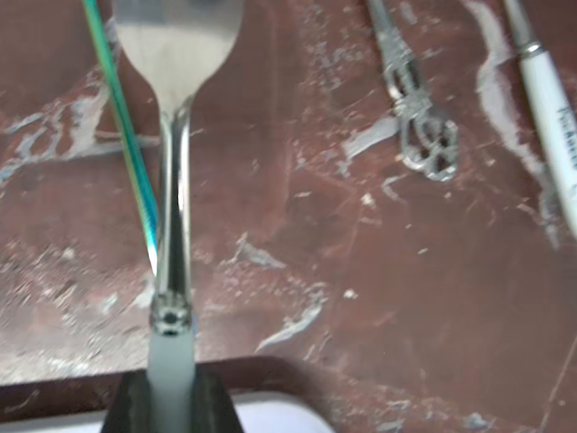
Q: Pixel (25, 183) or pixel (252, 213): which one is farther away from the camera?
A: pixel (252, 213)
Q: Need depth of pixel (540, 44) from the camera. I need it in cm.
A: 21 cm
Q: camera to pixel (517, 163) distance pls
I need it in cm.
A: 22 cm
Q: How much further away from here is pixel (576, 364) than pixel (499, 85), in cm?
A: 4 cm
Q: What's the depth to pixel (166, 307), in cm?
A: 9 cm
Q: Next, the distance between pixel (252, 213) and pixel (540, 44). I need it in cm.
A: 15 cm
